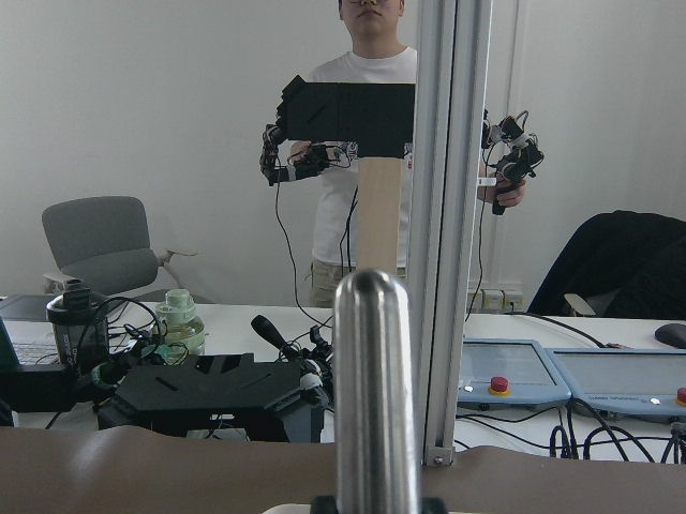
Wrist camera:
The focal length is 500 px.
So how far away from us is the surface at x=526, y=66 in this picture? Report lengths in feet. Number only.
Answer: 7.5
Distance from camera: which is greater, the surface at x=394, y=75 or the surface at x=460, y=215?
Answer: surface at x=394, y=75
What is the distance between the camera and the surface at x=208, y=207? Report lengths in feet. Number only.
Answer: 8.3
